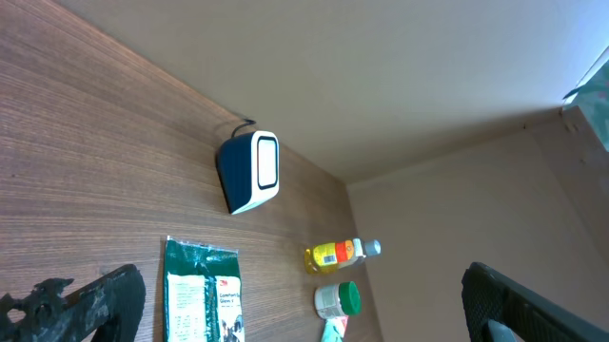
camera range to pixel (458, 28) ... 494 mm
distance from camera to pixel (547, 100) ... 820 mm
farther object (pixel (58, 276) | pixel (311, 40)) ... pixel (311, 40)
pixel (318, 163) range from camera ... 905 mm
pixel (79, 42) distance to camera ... 341 mm
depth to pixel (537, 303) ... 69 mm
